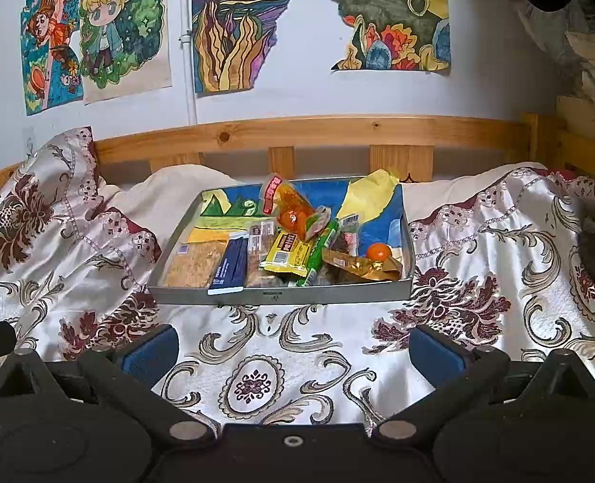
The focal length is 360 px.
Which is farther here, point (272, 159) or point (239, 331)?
point (272, 159)

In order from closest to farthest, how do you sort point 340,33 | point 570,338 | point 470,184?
1. point 570,338
2. point 470,184
3. point 340,33

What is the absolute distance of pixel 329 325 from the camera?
0.389 m

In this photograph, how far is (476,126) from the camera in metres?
0.562

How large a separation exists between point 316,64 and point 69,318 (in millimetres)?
598

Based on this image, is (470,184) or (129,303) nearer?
(129,303)

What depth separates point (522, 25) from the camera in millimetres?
511

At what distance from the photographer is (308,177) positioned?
2.169ft

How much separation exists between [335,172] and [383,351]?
402 mm

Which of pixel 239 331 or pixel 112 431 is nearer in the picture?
pixel 112 431

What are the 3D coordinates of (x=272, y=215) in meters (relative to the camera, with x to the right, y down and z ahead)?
(-0.041, -0.042, 0.585)

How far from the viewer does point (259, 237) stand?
0.498 meters

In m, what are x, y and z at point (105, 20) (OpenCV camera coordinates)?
(-0.440, -0.511, 0.620)

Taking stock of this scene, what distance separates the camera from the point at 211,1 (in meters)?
0.591

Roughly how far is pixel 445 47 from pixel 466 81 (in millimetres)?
78

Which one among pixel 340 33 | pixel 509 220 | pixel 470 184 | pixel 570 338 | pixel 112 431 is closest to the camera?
pixel 112 431

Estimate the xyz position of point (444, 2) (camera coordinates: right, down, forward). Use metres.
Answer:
(0.282, -0.458, 0.529)

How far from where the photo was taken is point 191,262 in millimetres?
500

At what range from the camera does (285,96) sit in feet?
2.163

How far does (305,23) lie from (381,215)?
399 millimetres

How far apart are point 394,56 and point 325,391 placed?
59.3 centimetres

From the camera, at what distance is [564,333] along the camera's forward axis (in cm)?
27.1

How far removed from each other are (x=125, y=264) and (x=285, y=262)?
0.250 metres
